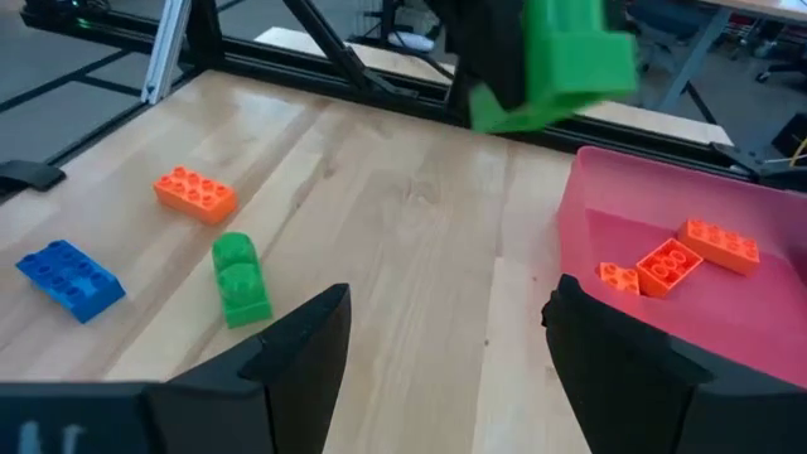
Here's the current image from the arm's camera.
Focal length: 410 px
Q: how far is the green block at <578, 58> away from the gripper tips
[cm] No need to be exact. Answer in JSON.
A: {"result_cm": 8}
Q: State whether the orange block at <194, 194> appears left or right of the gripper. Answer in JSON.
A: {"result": "left"}
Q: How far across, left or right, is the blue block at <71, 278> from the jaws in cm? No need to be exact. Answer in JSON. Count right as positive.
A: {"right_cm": -24}
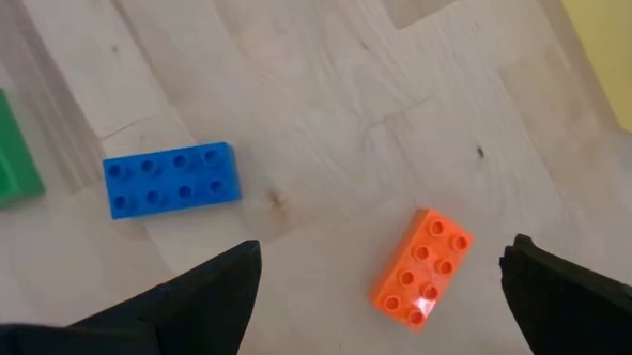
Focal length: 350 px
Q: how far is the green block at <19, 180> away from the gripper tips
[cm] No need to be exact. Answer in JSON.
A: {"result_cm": 19}
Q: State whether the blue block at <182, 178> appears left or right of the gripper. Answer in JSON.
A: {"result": "left"}
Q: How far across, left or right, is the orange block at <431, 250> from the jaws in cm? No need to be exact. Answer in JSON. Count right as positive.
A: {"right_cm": 4}
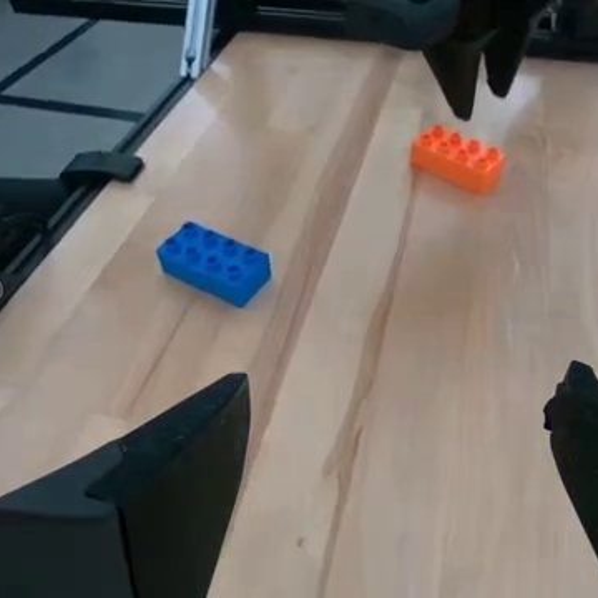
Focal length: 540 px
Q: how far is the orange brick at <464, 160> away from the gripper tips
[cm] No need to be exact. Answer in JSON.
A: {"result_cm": 30}
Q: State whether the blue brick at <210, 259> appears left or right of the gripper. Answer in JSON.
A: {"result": "left"}
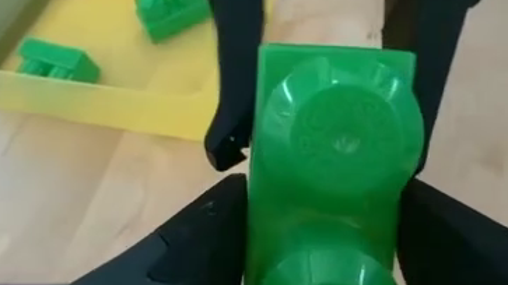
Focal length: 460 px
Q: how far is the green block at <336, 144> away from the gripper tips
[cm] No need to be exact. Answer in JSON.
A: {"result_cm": 3}
